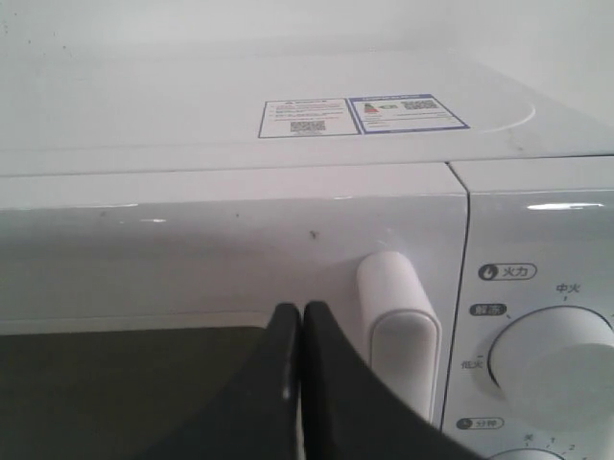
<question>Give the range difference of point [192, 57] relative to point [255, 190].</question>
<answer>~28.0 cm</answer>
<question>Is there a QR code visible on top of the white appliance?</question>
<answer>Yes, there is.</answer>
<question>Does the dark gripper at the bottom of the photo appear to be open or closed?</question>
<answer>It appears closed.</answer>
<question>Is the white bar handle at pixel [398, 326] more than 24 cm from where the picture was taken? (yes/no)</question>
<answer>No</answer>
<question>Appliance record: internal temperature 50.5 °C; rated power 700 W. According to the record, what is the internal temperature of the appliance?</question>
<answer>The internal temperature of the appliance is 50.5 °C.</answer>
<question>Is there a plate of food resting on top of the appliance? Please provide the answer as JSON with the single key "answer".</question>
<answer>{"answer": "no"}</answer>
